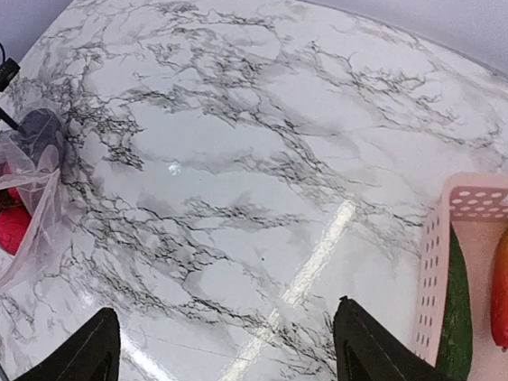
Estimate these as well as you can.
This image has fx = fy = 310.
1. If this image were displayed mirrored, would the part of the pink basket near x=474, y=203 show up on the left or right half?
Left
2. From the camera's view, is it false that the dark green cucumber near x=456, y=348 is to the left of the gripper?
Yes
